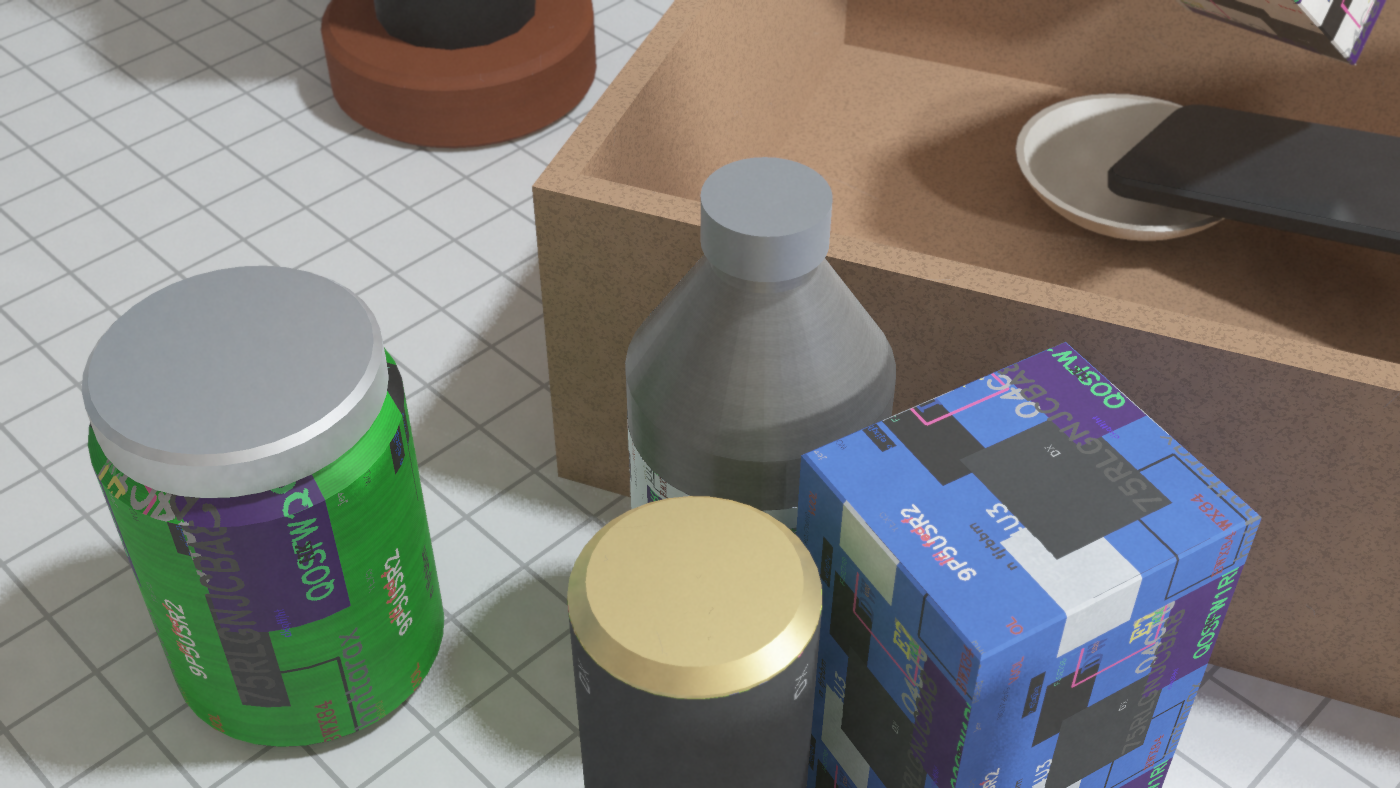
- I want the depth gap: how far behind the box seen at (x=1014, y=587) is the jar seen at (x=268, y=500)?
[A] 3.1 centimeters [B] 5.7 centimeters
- [B] 5.7 centimeters
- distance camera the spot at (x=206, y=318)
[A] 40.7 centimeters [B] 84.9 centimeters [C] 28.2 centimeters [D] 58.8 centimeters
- [A] 40.7 centimeters
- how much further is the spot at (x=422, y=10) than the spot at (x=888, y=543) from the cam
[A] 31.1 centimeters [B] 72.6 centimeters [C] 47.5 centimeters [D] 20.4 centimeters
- [A] 31.1 centimeters
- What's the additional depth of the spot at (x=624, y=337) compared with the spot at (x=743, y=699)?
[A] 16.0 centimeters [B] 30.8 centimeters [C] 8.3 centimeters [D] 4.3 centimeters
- [A] 16.0 centimeters
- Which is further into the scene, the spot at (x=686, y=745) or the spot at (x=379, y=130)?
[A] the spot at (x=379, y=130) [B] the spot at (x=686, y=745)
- [A] the spot at (x=379, y=130)
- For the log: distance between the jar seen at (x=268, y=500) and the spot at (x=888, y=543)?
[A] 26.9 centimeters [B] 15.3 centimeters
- [B] 15.3 centimeters
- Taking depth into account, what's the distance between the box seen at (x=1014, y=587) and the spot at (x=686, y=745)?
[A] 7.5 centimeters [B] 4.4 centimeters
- [A] 7.5 centimeters
